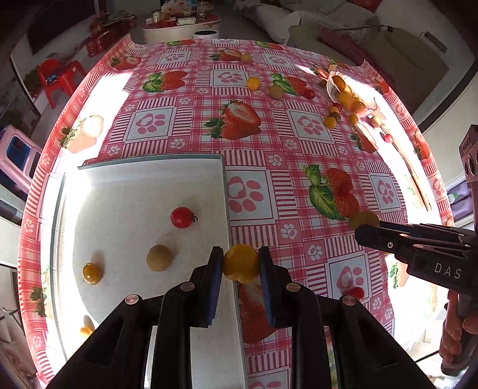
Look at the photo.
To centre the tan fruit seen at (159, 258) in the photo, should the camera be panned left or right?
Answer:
Left.
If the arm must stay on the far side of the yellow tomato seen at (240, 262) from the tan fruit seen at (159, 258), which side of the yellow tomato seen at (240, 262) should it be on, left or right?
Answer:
Right.
